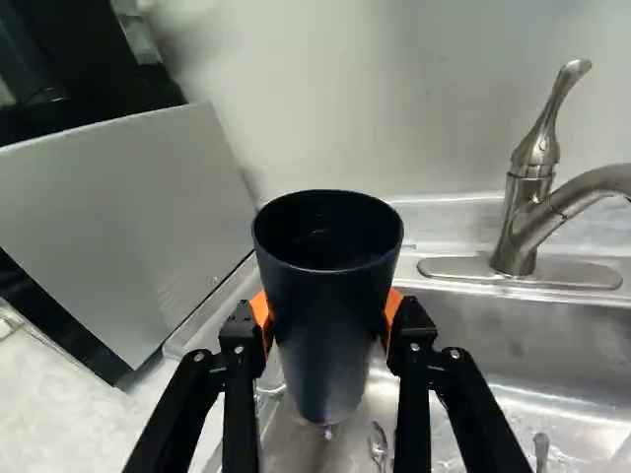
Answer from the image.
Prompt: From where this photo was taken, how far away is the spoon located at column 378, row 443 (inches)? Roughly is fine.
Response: 15 inches

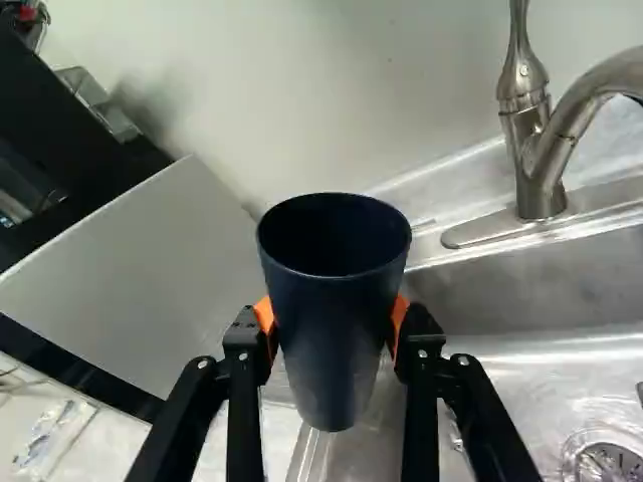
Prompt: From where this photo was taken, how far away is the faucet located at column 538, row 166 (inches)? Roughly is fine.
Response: 10 inches

